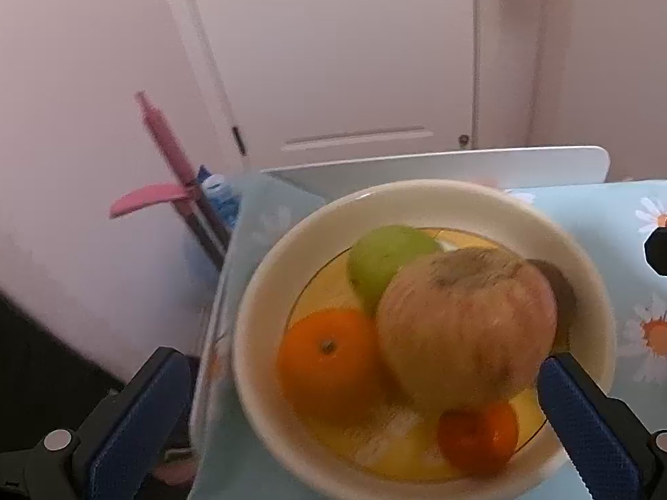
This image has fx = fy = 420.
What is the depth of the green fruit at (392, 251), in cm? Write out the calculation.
Physical size: about 4.5 cm
Endpoints: (353, 288), (416, 229)
Size in pixels = sqrt((416 - 353)^2 + (288 - 229)^2) = 86 px
Depth = focal length * physical size / size in pixels = 420 * 4.5 / 86 = 22.0 cm
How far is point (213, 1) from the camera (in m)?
0.928
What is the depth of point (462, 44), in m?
1.045
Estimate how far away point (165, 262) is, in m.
0.917
